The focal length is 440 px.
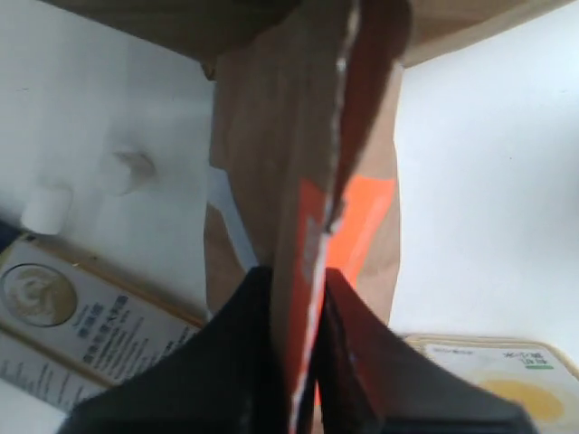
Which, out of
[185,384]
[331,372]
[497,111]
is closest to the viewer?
[185,384]

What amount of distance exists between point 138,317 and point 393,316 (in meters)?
0.141

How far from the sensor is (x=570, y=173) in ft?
0.741

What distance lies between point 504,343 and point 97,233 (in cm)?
23.0

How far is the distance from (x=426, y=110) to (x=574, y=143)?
7.3 centimetres

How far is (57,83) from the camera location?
0.255 meters

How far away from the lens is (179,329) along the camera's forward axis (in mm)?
249

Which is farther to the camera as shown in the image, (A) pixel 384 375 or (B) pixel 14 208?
(B) pixel 14 208

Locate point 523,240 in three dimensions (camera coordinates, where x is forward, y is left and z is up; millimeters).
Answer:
(232, -121, -21)

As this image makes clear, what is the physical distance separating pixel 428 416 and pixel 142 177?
21.7 cm

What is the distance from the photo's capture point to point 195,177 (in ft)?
0.823

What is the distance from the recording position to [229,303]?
9.4cm

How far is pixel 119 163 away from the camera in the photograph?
0.229m

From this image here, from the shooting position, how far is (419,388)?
0.205 ft

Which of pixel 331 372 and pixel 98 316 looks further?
pixel 98 316

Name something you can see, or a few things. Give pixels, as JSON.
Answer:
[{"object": "brown coffee pouch", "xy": [263, 163]}]

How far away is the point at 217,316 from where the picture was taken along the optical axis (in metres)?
0.088

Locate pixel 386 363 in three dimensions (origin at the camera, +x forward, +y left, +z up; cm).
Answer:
(7.1, -1.6, -2.6)
